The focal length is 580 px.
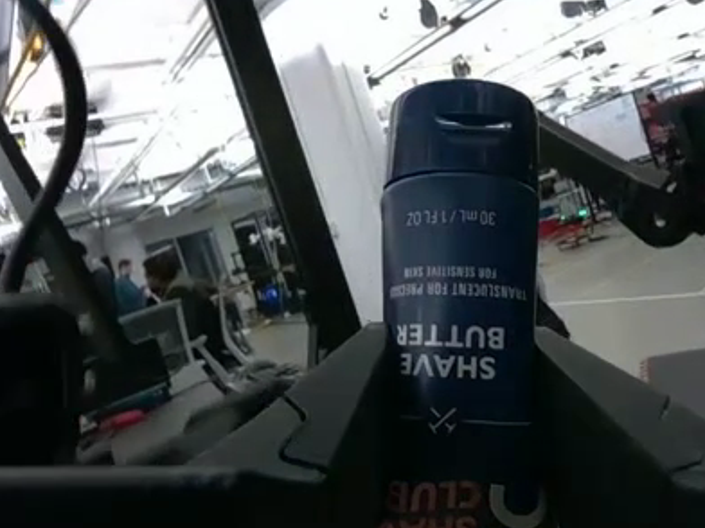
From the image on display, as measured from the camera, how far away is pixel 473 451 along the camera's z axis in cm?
8.6

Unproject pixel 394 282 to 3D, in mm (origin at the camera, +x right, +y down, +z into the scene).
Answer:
(7, 3, 99)

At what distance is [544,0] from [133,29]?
3.248 m

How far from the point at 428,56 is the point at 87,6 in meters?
2.673

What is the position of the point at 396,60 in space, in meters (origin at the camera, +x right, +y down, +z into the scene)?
(0.392, -1.799, 5.064)

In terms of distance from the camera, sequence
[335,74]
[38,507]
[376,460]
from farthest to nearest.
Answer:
[335,74], [376,460], [38,507]

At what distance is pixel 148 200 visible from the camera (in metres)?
4.928

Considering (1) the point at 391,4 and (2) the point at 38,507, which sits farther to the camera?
(1) the point at 391,4

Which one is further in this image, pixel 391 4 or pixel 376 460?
pixel 391 4

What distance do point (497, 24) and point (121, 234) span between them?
140.74 inches

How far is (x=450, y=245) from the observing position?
0.095 metres

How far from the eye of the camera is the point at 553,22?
4.595 meters

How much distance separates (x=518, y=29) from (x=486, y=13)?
1.002ft

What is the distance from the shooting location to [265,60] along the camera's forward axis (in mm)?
620

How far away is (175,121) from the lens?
480.0 cm

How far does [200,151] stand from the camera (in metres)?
4.806

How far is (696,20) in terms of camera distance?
4215 millimetres

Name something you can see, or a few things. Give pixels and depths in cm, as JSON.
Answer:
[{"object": "dark blue shave butter bottle", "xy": [463, 315], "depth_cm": 9.2}]
